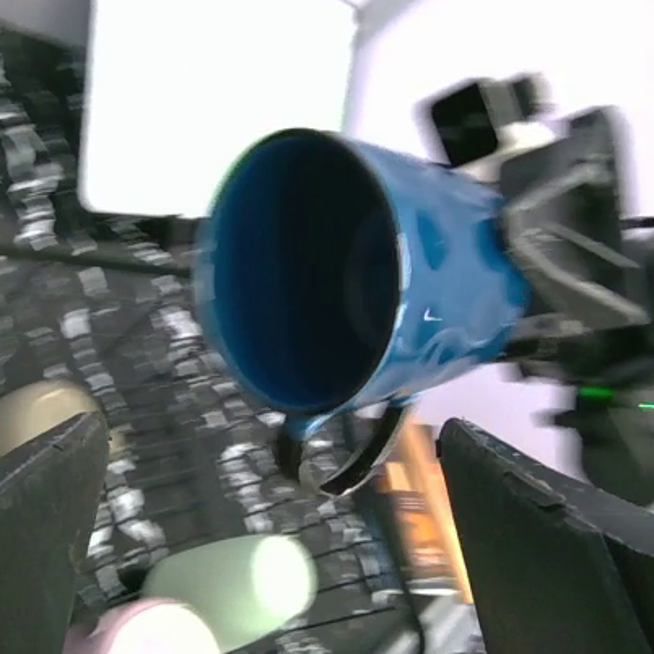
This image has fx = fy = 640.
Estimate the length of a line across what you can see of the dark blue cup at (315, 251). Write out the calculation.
Actual size ≈ 9.6 cm
Endpoints: (235, 166), (439, 383)
Size in pixels = √((439 − 235)² + (383 − 166)²) = 298 px
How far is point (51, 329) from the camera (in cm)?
52.7
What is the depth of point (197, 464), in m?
0.58
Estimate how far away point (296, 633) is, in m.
0.58
